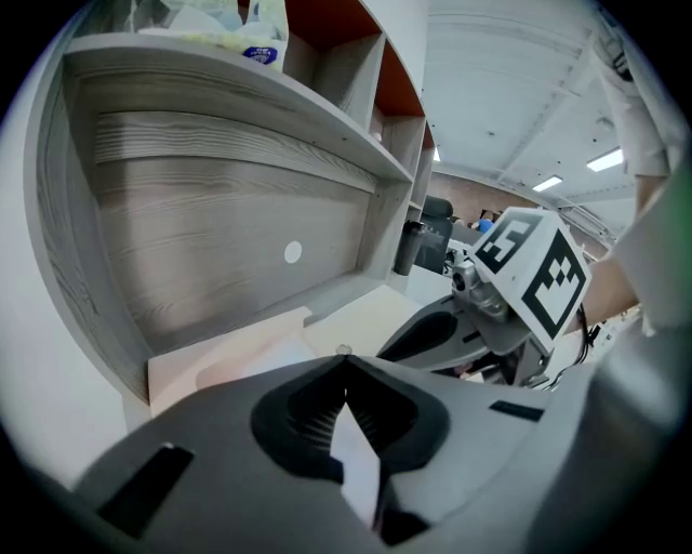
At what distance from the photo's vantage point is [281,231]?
30.1cm

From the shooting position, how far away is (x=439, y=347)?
113 millimetres

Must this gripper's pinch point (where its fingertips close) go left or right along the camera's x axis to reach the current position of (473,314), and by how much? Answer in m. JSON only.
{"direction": "right", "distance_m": 0.095}

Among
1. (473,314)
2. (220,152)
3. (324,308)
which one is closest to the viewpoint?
(473,314)

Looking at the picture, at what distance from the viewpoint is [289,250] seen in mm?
336

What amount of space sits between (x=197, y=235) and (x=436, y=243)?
141.4 centimetres

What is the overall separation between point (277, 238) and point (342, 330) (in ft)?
0.73

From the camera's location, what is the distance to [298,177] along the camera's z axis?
0.914 ft

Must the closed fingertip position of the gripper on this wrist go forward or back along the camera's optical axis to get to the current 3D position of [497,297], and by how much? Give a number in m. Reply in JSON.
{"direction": "back", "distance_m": 0.018}

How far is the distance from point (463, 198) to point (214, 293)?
5769mm

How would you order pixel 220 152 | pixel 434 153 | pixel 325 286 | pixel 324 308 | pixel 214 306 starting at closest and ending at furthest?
pixel 220 152 < pixel 214 306 < pixel 324 308 < pixel 325 286 < pixel 434 153

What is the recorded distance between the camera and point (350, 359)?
3.93 inches

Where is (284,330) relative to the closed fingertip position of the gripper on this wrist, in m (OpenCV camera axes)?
(-0.104, 0.031, 0.129)

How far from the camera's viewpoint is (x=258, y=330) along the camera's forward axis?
0.675 feet

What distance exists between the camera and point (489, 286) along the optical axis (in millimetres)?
105

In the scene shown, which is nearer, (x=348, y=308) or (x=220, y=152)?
(x=220, y=152)

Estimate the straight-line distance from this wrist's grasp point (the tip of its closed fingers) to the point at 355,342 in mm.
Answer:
196

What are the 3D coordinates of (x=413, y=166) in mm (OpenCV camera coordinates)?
(199, -329, 413)

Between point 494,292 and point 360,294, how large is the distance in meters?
0.38

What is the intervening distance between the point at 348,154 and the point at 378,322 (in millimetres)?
359

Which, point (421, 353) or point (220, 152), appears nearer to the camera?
point (421, 353)

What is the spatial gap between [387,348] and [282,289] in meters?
0.28

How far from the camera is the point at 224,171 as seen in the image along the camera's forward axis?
6.79 inches

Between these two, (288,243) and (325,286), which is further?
(325,286)

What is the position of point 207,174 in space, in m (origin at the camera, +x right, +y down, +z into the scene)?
(-0.185, -0.135, 0.156)

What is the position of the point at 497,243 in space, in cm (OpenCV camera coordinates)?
(11.8, -2.5, 10.0)

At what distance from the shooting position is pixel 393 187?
1.520 ft
